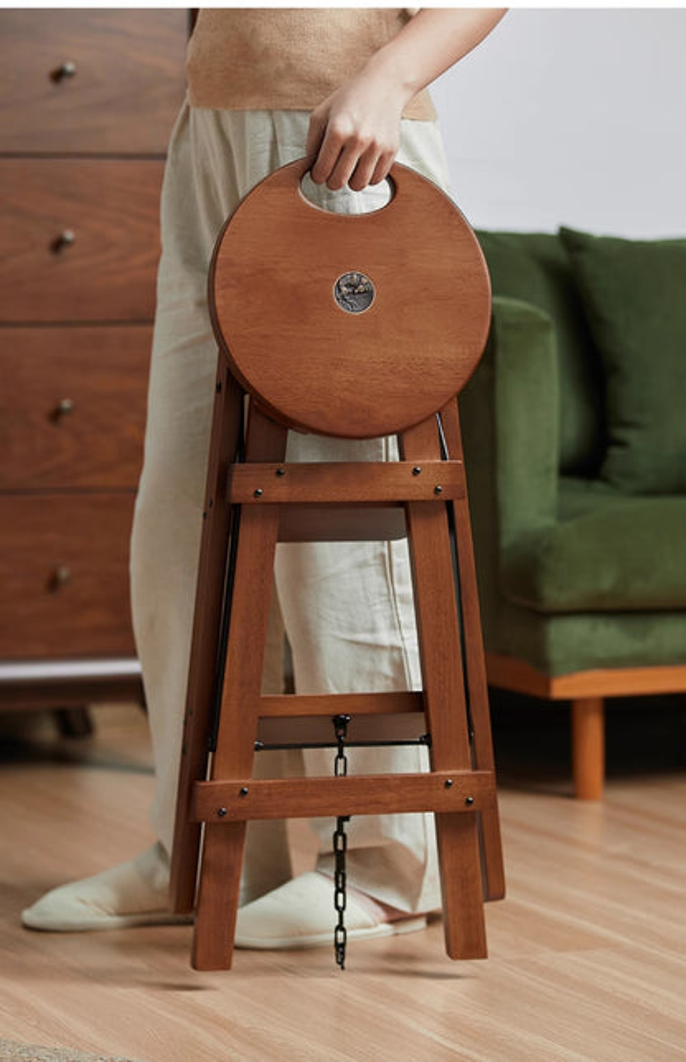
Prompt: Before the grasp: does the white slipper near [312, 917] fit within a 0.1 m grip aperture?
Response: yep

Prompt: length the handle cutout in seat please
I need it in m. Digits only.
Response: 0.1

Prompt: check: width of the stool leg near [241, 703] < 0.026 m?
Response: nope

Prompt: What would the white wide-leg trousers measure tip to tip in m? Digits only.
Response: 0.9

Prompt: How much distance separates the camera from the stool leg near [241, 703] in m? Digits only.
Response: 2.5

